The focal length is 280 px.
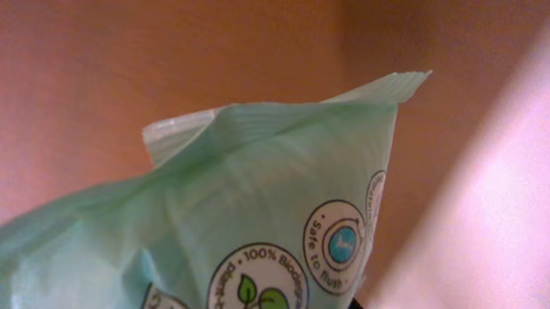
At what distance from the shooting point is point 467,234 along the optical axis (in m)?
0.318

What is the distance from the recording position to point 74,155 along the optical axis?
0.152 meters

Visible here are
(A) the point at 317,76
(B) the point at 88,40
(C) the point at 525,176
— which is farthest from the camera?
(C) the point at 525,176

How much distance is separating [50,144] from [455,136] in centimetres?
35.1

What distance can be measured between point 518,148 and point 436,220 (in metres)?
0.119

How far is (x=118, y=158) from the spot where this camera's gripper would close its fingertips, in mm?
118

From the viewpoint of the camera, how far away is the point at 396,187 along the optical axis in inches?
11.72

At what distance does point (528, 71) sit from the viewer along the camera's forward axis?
11.35 inches

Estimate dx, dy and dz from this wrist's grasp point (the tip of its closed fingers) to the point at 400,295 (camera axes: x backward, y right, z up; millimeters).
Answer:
(-285, 173, -159)

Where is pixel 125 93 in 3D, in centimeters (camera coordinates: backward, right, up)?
(-14.8, -8.1, 3.3)

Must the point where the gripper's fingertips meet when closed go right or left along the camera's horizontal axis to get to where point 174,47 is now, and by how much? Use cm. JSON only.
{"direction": "left", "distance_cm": 5.3}

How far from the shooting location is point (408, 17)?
7.91 inches

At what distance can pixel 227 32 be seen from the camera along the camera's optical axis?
155 millimetres

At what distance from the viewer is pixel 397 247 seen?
14.39 inches

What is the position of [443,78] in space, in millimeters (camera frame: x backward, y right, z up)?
(-248, 151, 69)

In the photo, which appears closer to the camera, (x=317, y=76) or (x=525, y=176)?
(x=317, y=76)

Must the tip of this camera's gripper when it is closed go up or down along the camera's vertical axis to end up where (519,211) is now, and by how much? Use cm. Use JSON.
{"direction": "down", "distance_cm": 2.4}

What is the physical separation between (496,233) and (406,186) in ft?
0.342

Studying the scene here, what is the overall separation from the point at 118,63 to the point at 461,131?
1.061 feet

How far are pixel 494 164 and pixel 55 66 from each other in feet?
1.279

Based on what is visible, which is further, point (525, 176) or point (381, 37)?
point (525, 176)

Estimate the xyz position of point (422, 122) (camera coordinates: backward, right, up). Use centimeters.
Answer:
(-26.4, 14.0, 3.1)

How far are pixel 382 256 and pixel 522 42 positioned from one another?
0.910 feet

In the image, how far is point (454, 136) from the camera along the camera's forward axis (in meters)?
0.298

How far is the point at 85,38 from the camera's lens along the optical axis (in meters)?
0.131

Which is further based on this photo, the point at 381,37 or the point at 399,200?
the point at 399,200

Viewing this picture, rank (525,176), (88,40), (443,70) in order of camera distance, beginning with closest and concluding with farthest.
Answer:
(88,40) → (443,70) → (525,176)
